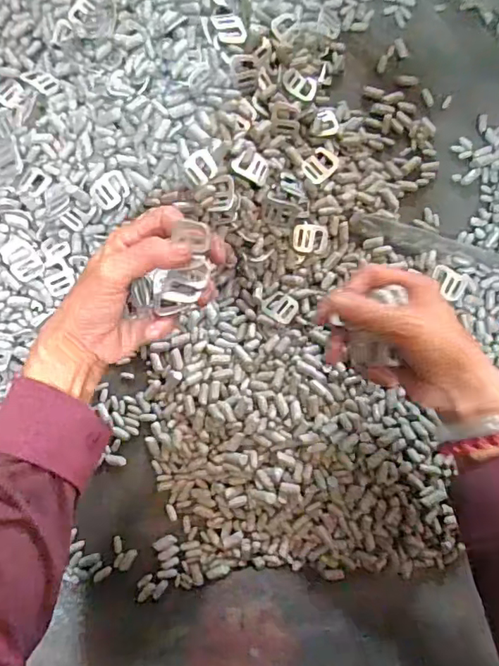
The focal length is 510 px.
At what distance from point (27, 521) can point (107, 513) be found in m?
0.186

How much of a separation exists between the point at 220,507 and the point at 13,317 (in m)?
0.254

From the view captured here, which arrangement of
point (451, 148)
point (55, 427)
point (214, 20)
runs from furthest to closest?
point (451, 148) → point (214, 20) → point (55, 427)

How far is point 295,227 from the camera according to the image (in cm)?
47.4

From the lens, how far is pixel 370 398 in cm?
47.0

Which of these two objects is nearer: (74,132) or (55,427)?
(55,427)

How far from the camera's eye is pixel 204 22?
44.2cm

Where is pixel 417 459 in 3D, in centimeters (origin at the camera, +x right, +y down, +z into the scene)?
(14.6, 11.0, 44.3)

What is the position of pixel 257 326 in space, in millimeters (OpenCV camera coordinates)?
(8, -6, 484)

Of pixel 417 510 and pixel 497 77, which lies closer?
pixel 417 510

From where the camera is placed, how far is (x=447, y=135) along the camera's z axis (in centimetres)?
51.0

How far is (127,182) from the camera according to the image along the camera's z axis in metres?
0.458

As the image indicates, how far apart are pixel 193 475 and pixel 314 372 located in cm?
14.8

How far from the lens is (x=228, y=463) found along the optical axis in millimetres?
454

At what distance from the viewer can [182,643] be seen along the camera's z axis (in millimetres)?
456

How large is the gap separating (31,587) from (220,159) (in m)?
0.351

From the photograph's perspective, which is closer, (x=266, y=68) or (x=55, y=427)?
(x=55, y=427)

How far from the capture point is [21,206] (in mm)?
455

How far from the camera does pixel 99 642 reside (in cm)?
46.2

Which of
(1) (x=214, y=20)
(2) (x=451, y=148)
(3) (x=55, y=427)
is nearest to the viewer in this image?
(3) (x=55, y=427)

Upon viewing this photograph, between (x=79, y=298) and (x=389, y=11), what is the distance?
1.419ft

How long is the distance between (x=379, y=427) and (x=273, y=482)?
0.106m

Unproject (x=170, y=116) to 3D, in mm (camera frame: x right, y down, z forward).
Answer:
(-68, -186, 443)
